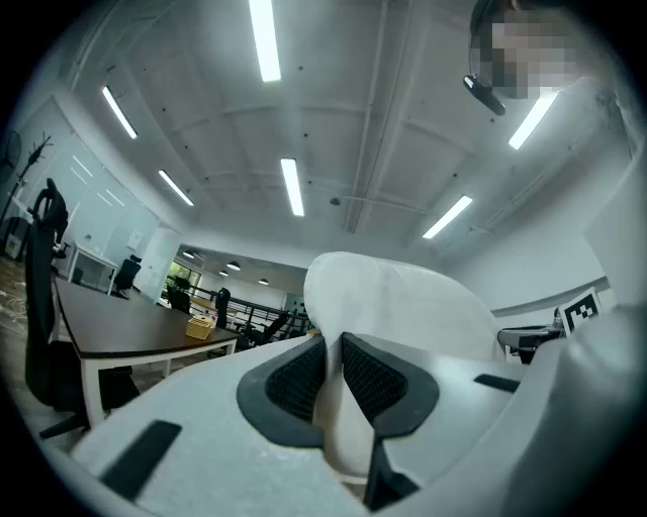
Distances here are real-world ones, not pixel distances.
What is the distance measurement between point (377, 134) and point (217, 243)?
14.720ft

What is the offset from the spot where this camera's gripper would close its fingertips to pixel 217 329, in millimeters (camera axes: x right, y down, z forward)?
(-930, 541, 939)

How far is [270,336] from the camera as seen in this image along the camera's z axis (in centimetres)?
250.0

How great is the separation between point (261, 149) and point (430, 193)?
10.852ft

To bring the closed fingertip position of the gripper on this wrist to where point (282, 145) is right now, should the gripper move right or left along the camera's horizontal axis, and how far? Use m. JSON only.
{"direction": "left", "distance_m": 0.829}

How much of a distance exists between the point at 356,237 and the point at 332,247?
687 mm

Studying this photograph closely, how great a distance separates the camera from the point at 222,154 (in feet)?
8.280

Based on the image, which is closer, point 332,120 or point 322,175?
point 332,120

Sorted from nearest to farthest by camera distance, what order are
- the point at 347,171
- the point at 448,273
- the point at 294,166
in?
1. the point at 294,166
2. the point at 347,171
3. the point at 448,273

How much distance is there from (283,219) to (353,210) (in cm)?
191.1

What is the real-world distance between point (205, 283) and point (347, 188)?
6404 millimetres

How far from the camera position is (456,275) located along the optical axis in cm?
311.6

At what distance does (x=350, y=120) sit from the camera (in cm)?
175.2

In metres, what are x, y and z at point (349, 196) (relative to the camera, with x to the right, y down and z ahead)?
(0.331, -0.989, 2.302)

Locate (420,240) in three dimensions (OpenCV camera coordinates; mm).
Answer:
(2358, -465, 3582)

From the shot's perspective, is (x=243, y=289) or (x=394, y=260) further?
(x=243, y=289)

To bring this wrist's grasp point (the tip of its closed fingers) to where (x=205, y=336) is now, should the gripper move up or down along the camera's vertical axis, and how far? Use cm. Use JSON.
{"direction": "down", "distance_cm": 43.0}

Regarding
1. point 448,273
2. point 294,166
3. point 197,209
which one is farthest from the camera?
point 197,209

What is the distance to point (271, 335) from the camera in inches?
98.65

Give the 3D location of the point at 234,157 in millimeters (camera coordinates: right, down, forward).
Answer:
(-1893, -2054, 2454)

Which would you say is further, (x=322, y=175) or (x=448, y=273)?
(x=448, y=273)

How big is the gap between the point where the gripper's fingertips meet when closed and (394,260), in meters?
3.913

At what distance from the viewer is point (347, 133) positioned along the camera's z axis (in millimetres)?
1953

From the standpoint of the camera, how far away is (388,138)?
1668 mm

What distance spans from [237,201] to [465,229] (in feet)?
19.326

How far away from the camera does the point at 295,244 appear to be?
375.0 cm

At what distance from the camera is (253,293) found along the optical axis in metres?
5.216
